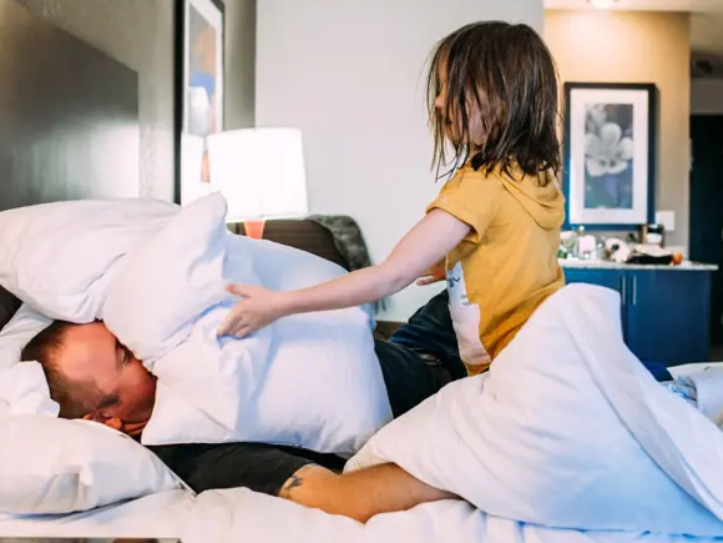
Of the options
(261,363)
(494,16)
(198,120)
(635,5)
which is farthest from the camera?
(635,5)

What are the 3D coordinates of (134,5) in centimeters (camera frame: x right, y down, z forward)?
(-60, -71, 222)

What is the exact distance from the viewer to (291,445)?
1308mm

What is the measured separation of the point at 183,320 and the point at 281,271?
0.26 m

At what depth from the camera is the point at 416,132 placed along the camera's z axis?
12.7ft

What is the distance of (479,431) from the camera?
41.2 inches

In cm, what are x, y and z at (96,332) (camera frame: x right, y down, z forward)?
(-41, 9, 129)

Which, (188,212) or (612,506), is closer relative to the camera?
(612,506)

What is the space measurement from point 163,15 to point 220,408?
1.67 metres

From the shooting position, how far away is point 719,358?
19.4 ft

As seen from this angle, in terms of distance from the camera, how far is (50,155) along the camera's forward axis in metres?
1.63

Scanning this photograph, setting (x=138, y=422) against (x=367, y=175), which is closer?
(x=138, y=422)

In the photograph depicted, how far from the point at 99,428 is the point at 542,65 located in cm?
97

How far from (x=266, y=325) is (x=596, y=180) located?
13.9 feet

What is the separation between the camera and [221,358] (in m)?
1.18

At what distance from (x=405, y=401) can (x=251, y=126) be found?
2567mm

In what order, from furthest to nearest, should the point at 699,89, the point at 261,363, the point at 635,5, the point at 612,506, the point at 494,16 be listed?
the point at 699,89 > the point at 635,5 > the point at 494,16 > the point at 261,363 > the point at 612,506

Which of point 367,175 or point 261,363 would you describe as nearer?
point 261,363

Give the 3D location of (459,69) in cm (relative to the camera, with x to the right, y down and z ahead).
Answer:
(17, -36, 149)

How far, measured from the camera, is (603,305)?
3.41 ft

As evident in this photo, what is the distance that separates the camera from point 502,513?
3.35 ft

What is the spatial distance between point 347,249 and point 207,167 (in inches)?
27.0

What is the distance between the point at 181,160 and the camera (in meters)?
2.64
